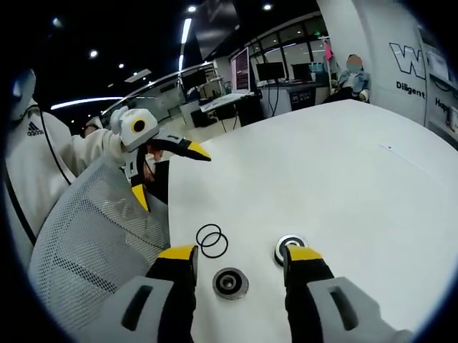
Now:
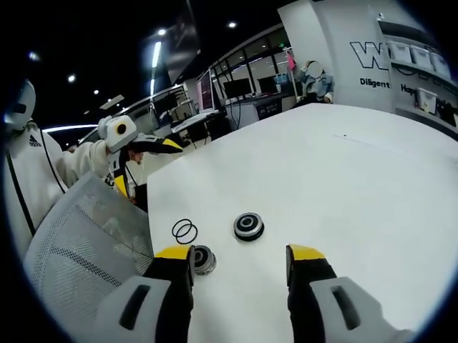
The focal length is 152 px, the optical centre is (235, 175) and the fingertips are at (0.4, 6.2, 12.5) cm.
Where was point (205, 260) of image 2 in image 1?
[238, 288]
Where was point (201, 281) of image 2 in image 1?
[229, 306]
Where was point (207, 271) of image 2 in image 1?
[237, 298]
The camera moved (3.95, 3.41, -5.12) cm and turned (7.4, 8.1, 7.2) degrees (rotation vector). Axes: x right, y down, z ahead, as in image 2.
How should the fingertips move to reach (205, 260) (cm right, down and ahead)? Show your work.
Same point in image 1: (238, 288)
Lens distortion: too large to triangulate
Estimated depth ≈ 17.0 cm
Right of the camera ≈ -3.9 cm
Down from the camera ≈ 10.9 cm
Offset = (right, down, depth) − fingertips = (-3.9, 10.9, 17.0) − (0.4, 6.2, 12.5) = (-4.3, 4.7, 4.5) cm
Between the fingers? no
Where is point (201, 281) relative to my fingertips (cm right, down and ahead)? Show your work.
Same point in image 1: (229, 306)
Lens distortion: too large to triangulate
Estimated depth ≈ 16.0 cm
Right of the camera ≈ -4.5 cm
Down from the camera ≈ 13.9 cm
Offset = (right, down, depth) − fingertips = (-4.5, 13.9, 16.0) − (0.4, 6.2, 12.5) = (-4.9, 7.7, 3.5) cm
Between the fingers? no
